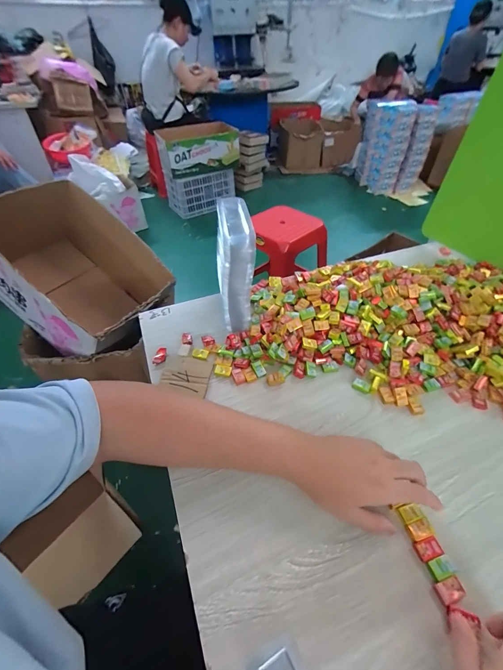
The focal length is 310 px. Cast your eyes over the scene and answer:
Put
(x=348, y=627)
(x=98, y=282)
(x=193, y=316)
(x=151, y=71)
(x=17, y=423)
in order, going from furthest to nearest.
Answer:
1. (x=151, y=71)
2. (x=98, y=282)
3. (x=193, y=316)
4. (x=348, y=627)
5. (x=17, y=423)

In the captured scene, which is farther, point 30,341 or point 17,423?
point 30,341

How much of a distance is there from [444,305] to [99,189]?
2.196 m

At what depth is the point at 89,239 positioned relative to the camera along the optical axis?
44.57 inches

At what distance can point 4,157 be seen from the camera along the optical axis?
5.399ft

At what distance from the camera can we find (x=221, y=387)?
49.9 cm

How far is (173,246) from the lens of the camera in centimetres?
219.9

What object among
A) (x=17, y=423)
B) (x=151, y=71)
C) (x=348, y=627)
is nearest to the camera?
(x=17, y=423)

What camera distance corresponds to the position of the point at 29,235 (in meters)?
1.062

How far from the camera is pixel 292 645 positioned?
0.299 m

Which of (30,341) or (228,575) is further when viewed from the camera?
(30,341)

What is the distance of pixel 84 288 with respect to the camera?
1.183 m

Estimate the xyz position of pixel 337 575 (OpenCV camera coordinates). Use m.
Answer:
(0.090, 0.252, 0.335)

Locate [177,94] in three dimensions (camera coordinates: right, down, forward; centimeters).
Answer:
(-53.0, -172.7, 209.6)

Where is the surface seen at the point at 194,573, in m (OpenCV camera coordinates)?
(-0.060, 0.250, 0.334)

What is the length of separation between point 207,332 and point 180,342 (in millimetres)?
56

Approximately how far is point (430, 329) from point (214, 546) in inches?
18.78

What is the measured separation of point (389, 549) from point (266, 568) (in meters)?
0.138

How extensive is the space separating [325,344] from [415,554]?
292 millimetres

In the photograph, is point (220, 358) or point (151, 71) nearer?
point (220, 358)

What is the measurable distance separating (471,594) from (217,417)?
315 mm

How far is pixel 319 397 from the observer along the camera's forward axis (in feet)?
1.595

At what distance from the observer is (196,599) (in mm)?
320
